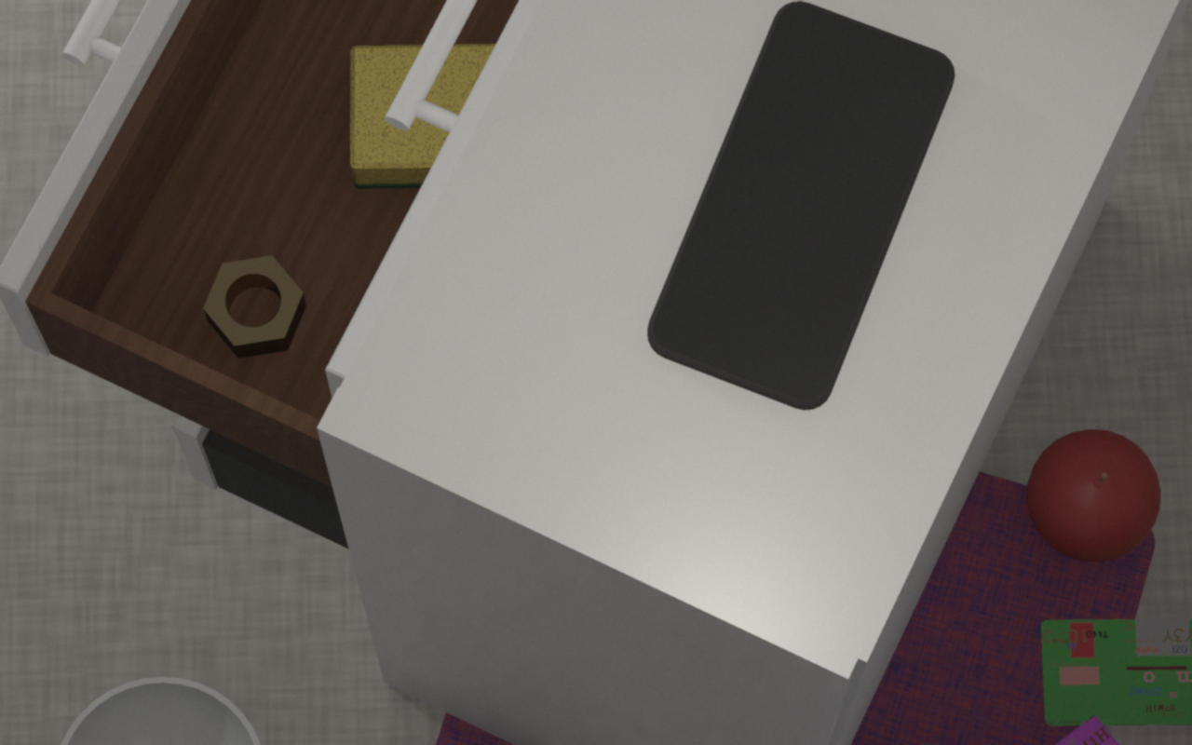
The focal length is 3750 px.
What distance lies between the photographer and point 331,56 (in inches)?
67.05

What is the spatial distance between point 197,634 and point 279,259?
28.8 cm

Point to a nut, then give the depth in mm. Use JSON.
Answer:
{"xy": [241, 281], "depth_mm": 1659}

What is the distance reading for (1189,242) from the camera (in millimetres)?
1950

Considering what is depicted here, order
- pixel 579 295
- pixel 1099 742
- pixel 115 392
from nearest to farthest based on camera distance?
pixel 579 295
pixel 1099 742
pixel 115 392

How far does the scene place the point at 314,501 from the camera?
66.82 inches

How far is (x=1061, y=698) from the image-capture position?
1881 mm

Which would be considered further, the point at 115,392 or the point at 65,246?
the point at 115,392

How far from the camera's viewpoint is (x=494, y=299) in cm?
142.9

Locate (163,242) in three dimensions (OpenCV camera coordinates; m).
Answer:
(-0.194, -0.058, 1.678)

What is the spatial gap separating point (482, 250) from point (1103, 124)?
24.5cm

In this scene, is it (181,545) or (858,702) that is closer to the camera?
(858,702)

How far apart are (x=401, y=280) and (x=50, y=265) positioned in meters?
0.228

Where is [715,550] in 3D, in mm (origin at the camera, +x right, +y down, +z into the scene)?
(45, 67, 1402)

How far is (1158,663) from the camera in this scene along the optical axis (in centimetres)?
188.6

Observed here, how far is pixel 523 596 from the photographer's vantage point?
5.002ft

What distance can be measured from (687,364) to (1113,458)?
493 mm

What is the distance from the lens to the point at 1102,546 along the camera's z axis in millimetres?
1856
